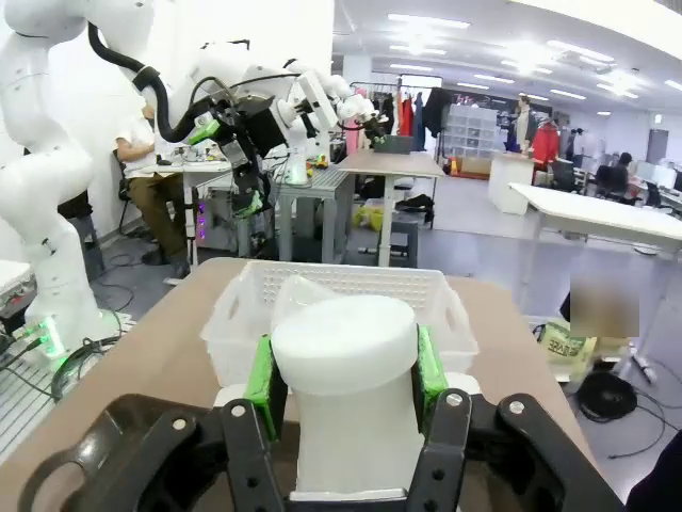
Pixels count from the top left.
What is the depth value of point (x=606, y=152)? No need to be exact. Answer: 5.16 m
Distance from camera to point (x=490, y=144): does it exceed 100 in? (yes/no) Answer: Yes
